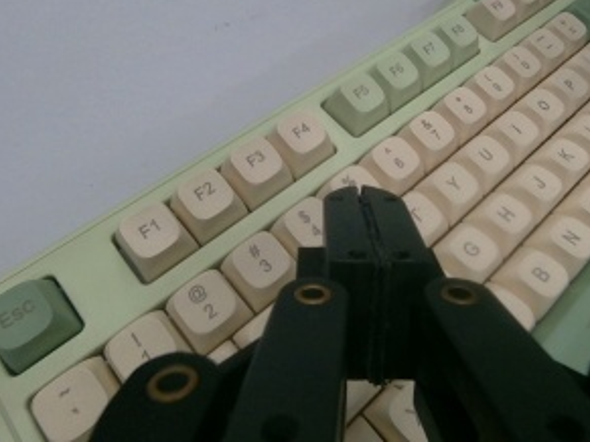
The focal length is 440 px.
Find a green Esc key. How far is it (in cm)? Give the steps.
Position in the image: (29, 319)
Edge pixels: (9, 291), (49, 352)
Size in the image = √((49 - 9)² + (352 - 291)²) = 73 px
Physical size ≈ 1.9 cm
Distance = focal length · physical size / size in the image = 440 · 1.9 / 73 = 11.5 cm
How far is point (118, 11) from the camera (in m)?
0.237
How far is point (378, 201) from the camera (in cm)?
9.3
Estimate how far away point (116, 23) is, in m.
0.232
